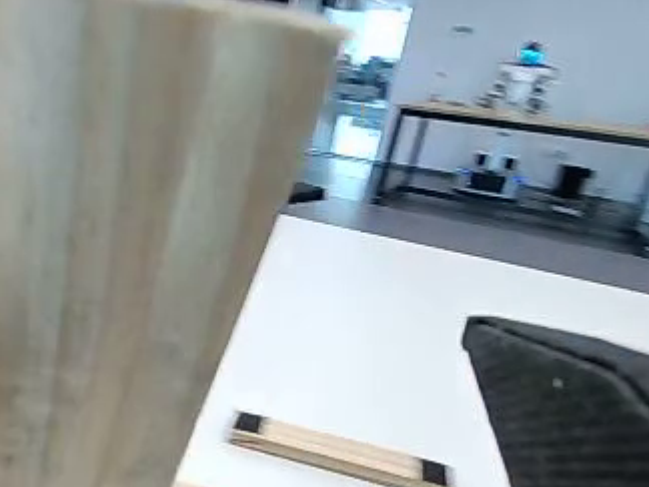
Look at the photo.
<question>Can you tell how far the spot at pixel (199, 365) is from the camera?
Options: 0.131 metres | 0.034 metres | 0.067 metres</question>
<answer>0.067 metres</answer>
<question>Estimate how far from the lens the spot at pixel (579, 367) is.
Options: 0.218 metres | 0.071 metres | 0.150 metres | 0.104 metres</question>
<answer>0.071 metres</answer>
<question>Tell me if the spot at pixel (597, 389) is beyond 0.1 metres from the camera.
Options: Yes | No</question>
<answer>No</answer>
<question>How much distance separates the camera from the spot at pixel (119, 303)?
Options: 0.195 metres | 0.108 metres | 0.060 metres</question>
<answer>0.060 metres</answer>
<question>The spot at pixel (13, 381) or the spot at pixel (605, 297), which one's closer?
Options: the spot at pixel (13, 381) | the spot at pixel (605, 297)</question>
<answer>the spot at pixel (13, 381)</answer>
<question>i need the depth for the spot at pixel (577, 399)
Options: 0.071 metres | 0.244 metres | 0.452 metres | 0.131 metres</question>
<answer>0.071 metres</answer>
